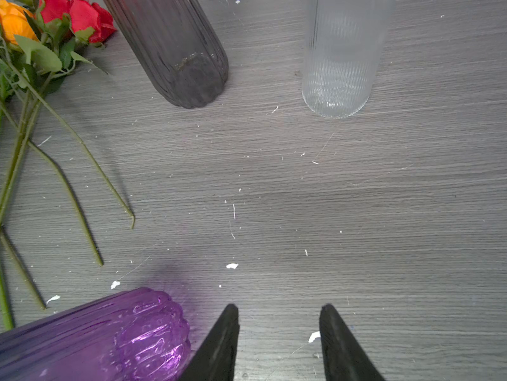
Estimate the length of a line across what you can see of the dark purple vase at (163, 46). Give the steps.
Real size ≈ 8.7 cm
Edges: (139, 61), (208, 22)
Size in the image = √((208 − 139)² + (61 − 22)²) = 79 px
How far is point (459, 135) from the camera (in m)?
0.24
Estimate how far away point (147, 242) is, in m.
0.25
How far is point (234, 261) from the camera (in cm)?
23.1
